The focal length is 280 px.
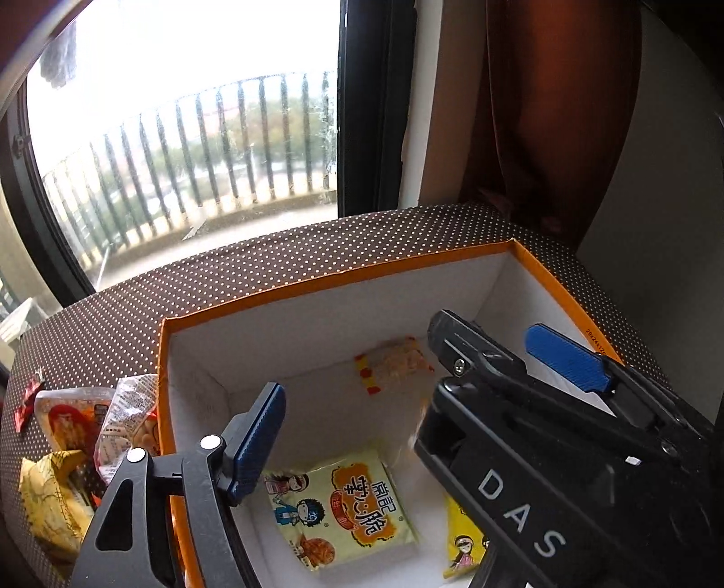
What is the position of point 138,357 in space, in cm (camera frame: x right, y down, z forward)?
(-29.4, 5.7, 27.2)

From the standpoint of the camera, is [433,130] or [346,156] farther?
[346,156]

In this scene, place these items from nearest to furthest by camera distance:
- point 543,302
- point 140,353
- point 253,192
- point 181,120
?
point 543,302 < point 140,353 < point 181,120 < point 253,192

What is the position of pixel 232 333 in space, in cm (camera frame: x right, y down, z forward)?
(-10.1, 1.5, 19.6)

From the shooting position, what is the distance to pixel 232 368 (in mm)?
225

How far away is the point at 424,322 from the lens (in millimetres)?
283

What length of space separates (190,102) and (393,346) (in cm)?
57.6

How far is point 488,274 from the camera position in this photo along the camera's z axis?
0.868ft

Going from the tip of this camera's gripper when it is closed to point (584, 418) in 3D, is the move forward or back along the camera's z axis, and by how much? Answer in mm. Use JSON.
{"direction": "back", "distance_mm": 77}

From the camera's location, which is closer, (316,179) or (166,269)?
(166,269)

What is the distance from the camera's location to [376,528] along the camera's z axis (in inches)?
7.15

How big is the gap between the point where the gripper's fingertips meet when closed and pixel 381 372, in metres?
0.141

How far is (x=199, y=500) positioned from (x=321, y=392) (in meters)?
0.211

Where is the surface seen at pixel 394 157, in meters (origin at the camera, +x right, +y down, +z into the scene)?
(0.060, -0.333, 0.531)

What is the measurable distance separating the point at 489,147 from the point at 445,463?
1.853 feet

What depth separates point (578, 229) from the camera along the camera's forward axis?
17.21 inches

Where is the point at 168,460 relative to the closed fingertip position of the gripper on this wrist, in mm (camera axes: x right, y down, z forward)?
(-58, 8, -72)

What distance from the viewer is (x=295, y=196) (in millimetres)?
610

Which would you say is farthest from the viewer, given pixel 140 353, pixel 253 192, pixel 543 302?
pixel 253 192

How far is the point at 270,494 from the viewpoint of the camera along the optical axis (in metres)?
0.194

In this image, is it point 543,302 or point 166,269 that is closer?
point 543,302

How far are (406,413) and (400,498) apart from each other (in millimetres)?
79

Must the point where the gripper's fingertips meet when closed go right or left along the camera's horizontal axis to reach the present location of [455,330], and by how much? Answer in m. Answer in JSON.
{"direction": "right", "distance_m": 0.037}

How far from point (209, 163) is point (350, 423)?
0.568 m

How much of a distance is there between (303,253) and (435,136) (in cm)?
33.0

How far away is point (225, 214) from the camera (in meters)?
0.570

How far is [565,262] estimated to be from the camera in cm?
43.5
